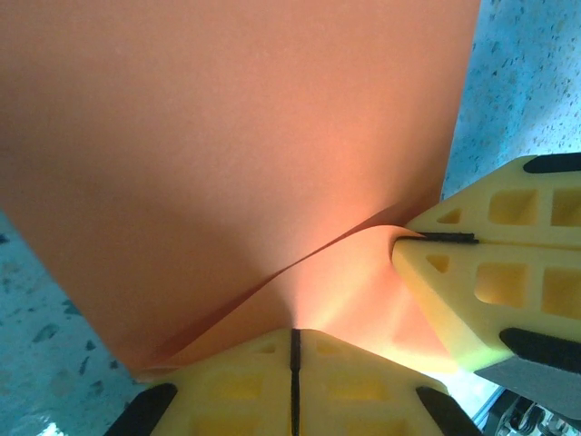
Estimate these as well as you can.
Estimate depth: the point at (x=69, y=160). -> ~4.8 cm.
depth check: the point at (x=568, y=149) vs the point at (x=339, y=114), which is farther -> The point at (x=568, y=149).
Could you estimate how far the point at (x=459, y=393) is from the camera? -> ~23.3 cm.
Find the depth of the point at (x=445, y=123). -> ~9.9 cm.
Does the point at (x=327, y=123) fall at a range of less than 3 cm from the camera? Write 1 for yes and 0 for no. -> 0
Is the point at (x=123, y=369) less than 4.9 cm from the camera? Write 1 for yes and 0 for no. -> 0
